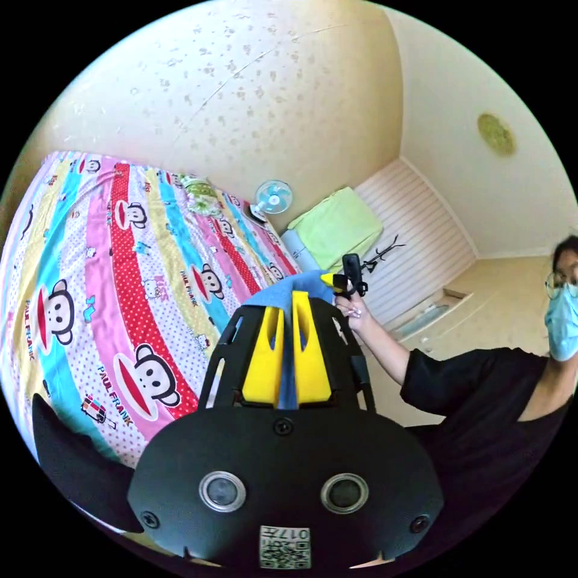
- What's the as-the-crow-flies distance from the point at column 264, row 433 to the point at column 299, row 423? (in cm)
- approx. 1.2 cm
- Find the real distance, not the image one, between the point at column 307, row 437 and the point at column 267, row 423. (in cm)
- approx. 1.4 cm
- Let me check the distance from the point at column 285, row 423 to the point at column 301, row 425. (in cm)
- approx. 0.5 cm
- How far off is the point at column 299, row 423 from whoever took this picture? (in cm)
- approx. 4.7 cm
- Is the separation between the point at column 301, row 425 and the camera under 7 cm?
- yep
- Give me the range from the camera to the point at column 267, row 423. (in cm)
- approx. 4.6 cm
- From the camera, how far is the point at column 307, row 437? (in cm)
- approx. 4.3 cm
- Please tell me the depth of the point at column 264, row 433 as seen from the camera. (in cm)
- approx. 4.4 cm
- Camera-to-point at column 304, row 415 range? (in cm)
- approx. 4.9 cm
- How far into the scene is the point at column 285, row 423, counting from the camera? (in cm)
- approx. 4.7 cm
